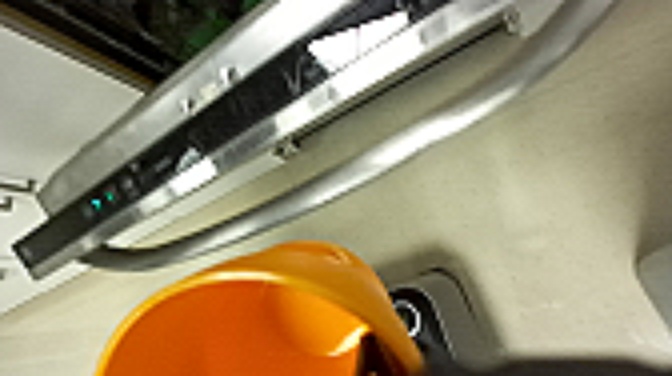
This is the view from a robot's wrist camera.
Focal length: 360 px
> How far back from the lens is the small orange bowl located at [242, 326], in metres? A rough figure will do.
About 0.16 metres.
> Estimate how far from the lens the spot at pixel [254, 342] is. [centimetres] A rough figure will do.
I'd estimate 16 centimetres.
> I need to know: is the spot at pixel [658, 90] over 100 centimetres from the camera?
no
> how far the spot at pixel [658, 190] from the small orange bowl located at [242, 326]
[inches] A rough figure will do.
I'd say 33 inches.
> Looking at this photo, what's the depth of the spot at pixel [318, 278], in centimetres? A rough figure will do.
11 centimetres from the camera.
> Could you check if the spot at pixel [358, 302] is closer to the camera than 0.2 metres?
yes
